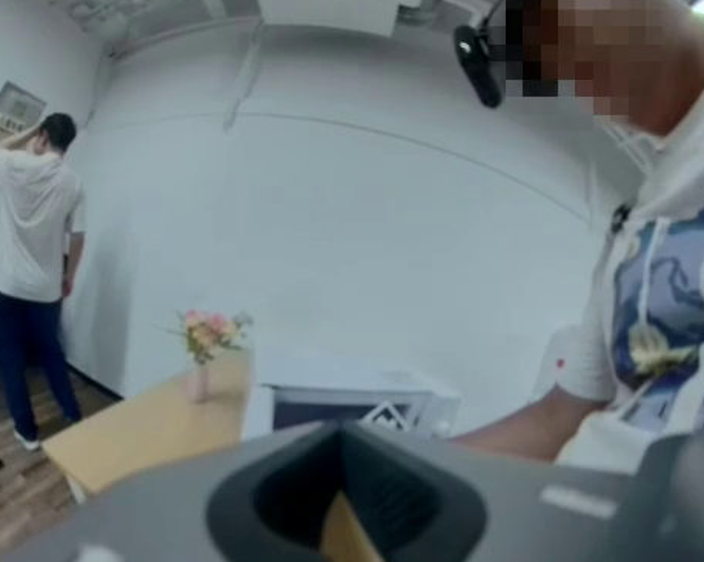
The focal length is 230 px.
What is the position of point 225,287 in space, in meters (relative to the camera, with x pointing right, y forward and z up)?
(-0.693, 1.166, -0.027)

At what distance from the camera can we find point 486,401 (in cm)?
121.2

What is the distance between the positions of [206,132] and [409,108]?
1310 millimetres

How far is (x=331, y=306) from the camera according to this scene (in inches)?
46.71

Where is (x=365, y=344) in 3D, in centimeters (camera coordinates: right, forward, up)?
(7.1, 118.3, -33.4)

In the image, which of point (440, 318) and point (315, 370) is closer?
point (315, 370)

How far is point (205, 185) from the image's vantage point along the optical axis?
1.214 meters

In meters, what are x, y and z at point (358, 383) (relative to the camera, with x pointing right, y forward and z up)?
(0.014, 0.402, -0.189)

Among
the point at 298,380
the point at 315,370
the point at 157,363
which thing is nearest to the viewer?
the point at 298,380

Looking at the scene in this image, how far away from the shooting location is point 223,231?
119.2 centimetres

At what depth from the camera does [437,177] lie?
1.287 metres

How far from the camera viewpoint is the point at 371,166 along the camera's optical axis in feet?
4.154

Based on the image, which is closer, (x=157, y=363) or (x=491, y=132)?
(x=157, y=363)

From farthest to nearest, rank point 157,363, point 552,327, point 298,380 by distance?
point 552,327 > point 157,363 > point 298,380

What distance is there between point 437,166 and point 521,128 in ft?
2.965

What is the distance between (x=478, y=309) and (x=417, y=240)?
20.81 inches

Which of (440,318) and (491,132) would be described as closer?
(440,318)

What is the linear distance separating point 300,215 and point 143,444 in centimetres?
115.6

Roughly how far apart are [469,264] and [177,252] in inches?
66.82

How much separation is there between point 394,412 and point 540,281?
1.491 m

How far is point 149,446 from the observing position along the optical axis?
0.320 metres

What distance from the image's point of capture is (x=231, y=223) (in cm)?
119.8

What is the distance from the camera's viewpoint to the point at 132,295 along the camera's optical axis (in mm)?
1141
